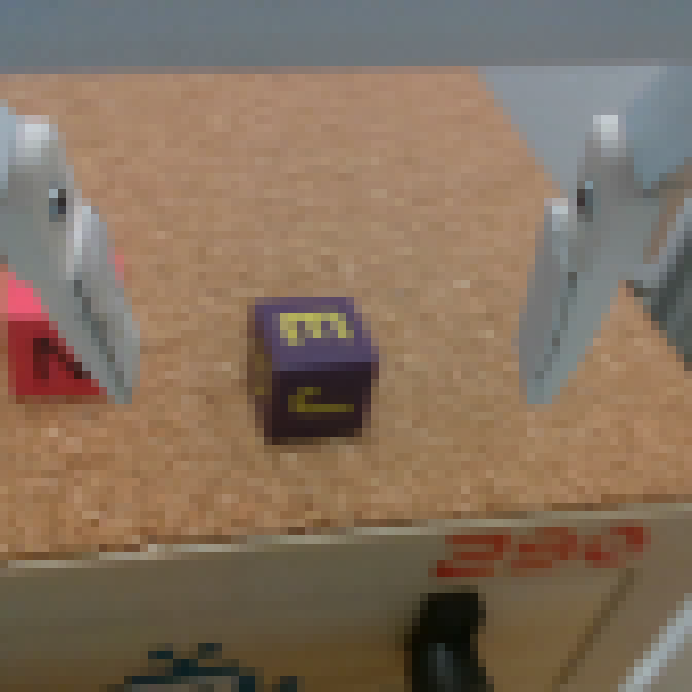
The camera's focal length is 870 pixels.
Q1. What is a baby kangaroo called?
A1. A joey

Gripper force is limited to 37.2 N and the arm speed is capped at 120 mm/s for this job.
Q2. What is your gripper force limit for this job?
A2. The gripper force limit is 37.2 N.

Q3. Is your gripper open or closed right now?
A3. My gripper is open.

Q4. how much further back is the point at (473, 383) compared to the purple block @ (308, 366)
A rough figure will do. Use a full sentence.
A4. The point at (473, 383) sits deeper in the scene than the purple block @ (308, 366), by 0.06 m.

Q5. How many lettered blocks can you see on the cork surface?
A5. Two blocks

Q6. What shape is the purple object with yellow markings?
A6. It is a cube.

